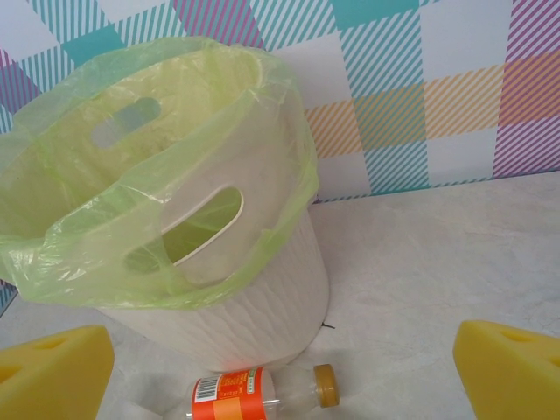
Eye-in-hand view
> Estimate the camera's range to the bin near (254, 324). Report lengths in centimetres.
I'd estimate 31.5 centimetres.
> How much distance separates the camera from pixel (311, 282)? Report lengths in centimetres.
37.5 centimetres.
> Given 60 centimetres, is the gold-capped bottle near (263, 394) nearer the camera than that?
yes
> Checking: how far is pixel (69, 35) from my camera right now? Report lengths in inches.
It's 17.3 inches away.
